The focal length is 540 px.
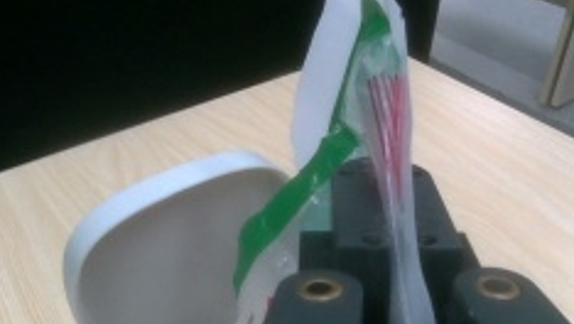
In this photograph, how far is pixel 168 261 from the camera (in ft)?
0.526

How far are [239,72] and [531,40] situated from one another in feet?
5.315

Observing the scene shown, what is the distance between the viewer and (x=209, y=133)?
1.611 feet

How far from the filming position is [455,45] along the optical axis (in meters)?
2.186

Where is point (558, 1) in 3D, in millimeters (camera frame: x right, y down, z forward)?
(835, -494, 1579)

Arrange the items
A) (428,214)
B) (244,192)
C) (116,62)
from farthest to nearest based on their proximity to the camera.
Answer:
(116,62)
(244,192)
(428,214)

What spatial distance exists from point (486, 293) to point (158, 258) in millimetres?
110

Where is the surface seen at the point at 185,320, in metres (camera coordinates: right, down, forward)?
(-0.033, 0.052, 0.176)

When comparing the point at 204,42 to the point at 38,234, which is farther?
the point at 204,42

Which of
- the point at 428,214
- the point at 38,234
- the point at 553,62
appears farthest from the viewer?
the point at 553,62

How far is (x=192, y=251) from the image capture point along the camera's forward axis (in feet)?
0.540

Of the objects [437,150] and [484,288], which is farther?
[437,150]

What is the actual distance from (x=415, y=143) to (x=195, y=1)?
42.2 centimetres

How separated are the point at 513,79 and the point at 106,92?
5.321ft

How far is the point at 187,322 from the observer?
0.178 meters

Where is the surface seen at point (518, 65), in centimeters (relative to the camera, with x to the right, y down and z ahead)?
(89.8, -37.4, 200.0)

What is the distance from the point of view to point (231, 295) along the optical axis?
18.7 cm

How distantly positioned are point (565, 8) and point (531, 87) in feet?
1.183

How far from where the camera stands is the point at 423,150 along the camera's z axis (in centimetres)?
46.4

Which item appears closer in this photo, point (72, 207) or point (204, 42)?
point (72, 207)

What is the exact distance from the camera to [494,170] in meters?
0.438

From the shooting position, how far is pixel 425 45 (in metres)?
1.387

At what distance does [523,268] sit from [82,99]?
1.921 ft
